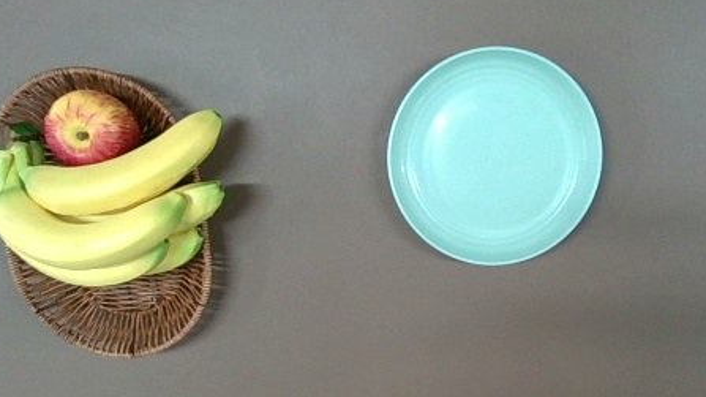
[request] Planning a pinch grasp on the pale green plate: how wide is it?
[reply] 19.9 centimetres
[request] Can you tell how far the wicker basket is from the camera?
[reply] 63.3 centimetres
